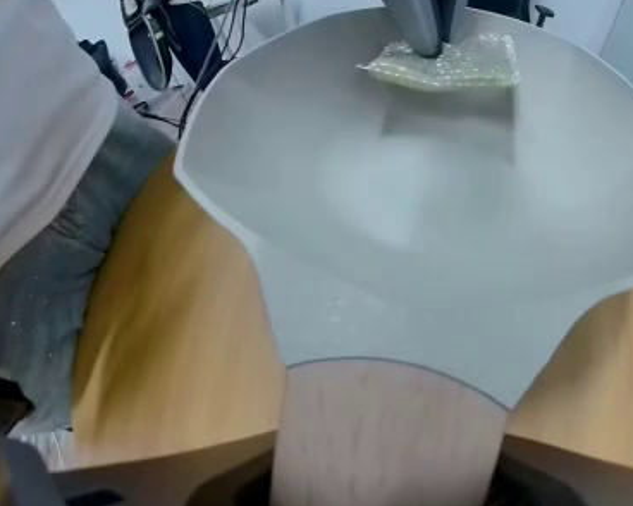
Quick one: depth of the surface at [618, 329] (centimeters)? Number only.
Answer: 9.7
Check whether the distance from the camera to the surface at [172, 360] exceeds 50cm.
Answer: No
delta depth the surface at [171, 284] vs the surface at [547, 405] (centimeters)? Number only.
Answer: 14.0
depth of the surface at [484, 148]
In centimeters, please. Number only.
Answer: 17.4
